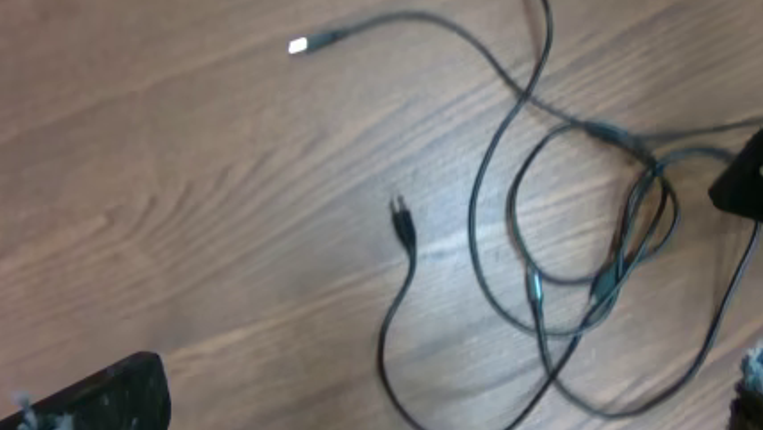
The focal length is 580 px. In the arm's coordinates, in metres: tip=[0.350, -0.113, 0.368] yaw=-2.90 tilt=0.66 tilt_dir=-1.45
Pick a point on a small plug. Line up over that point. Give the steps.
Small plug: at (403, 218)
Going straight down, the gripper lands at: (411, 318)
Gap right in the image ≈ -0.008 m
Gap up in the image ≈ 0.079 m
Image right, in the arm's axes = (cos(yaw), sin(yaw)) = (cos(-2.90), sin(-2.90)) = (-0.971, -0.239)
Image up, in the arm's axes = (-sin(yaw), cos(yaw)) = (0.239, -0.971)
Move = gap right × image right + gap up × image up = -0.008 × (-0.971, -0.239) + 0.079 × (0.239, -0.971) = (0.027, -0.075) m
Target = tip + move = (0.350, -0.113) + (0.027, -0.075) = (0.377, -0.188) m
Length of the move = √(0.027² + (-0.075)²) = 0.080 m
Already lined up (within 0.02 m)? 0.080 ≥ 0.02, so no
